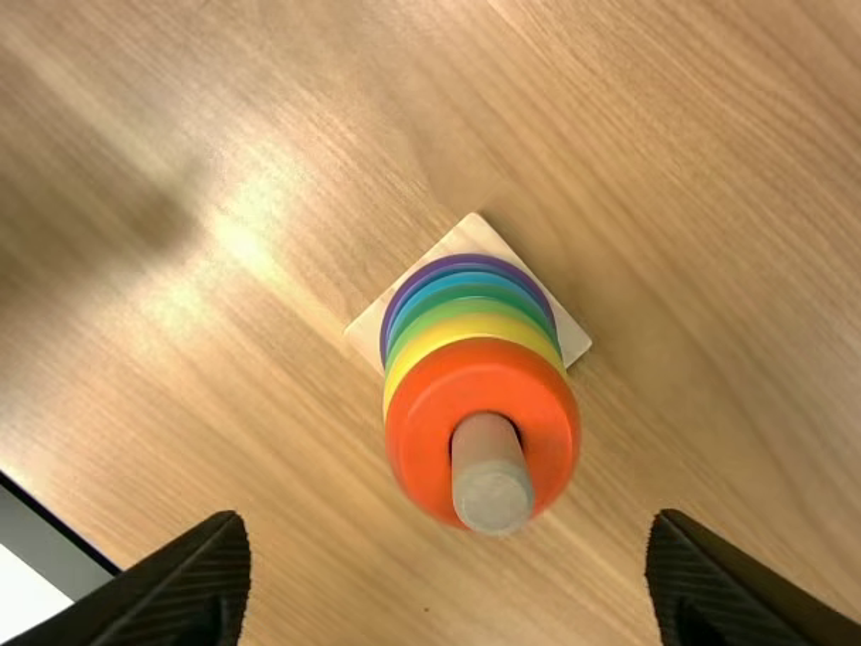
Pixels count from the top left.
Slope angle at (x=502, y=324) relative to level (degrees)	81
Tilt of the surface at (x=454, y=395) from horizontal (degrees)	3
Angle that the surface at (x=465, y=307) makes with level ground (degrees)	82
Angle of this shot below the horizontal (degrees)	81
